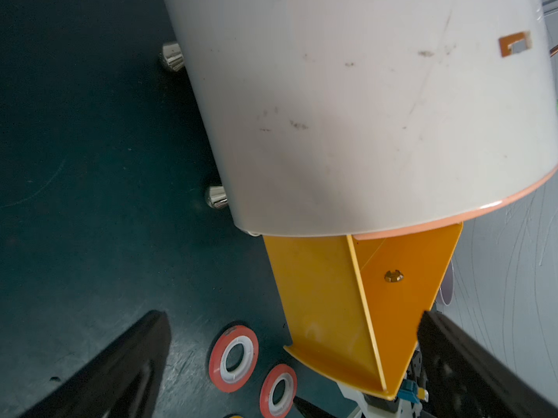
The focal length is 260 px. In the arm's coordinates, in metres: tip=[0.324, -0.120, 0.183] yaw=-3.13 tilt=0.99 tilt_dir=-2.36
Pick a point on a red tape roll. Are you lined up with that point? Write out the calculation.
Red tape roll: pixel (230, 380)
Going straight down, the gripper lands at: (140, 272)
Error right in the picture ≈ 0.088 m
Error up in the picture ≈ -0.107 m
Picture right, in the arm's axes = (cos(yaw), sin(yaw)) = (cos(-3.13), sin(-3.13)) = (-1.000, -0.012)
Picture up, in the arm's axes = (-sin(yaw), cos(yaw)) = (0.012, -1.000)
Move = error right · picture right + error up · picture up = 0.088 · (-1.000, -0.012) + (-0.107) · (0.012, -1.000) = (-0.089, 0.106) m
New position = tip + move = (0.324, -0.120) + (-0.089, 0.106) = (0.235, -0.014) m
Distance to move = √((-0.089)² + 0.106²) = 0.138 m
Lined up (within 0.02 m)? 0.138 ≥ 0.02, so no
